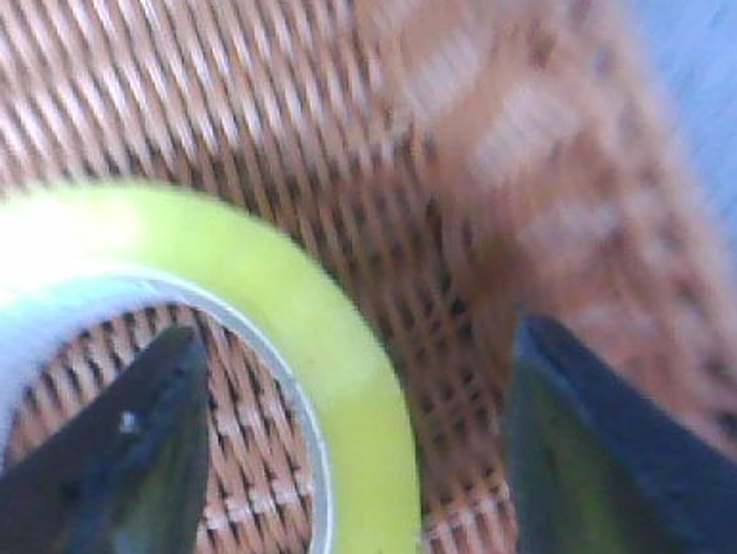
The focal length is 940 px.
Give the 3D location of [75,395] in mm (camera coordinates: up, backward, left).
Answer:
(-27, -223, 68)

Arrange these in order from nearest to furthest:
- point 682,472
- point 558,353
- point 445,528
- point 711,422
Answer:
point 682,472 < point 558,353 < point 711,422 < point 445,528

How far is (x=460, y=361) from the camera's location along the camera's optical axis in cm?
21.8

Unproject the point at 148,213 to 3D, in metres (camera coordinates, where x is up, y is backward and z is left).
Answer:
(0.011, -0.171, 0.040)

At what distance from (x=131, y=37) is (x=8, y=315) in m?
0.081

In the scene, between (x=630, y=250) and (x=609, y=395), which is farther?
(x=630, y=250)

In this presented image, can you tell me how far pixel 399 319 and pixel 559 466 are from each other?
128 millimetres

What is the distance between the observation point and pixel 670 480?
7.8cm

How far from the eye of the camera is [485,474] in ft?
0.712

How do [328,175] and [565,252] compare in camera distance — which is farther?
[328,175]

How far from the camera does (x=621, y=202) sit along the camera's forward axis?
167 millimetres

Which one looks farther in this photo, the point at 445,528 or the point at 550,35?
the point at 445,528

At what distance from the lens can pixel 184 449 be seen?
98 millimetres

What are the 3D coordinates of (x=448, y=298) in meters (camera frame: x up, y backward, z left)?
(-0.005, -0.218, -0.018)

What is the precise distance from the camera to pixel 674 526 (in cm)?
7.0

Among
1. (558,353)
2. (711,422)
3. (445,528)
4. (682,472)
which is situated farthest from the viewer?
(445,528)

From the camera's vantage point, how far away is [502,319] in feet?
0.686

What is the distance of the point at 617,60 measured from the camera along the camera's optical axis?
0.164m

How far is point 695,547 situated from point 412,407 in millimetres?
152

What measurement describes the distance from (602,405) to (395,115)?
0.139 metres

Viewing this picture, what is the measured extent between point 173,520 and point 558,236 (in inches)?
4.34

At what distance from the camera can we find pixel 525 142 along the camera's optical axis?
185 mm

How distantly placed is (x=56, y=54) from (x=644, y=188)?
0.145 meters
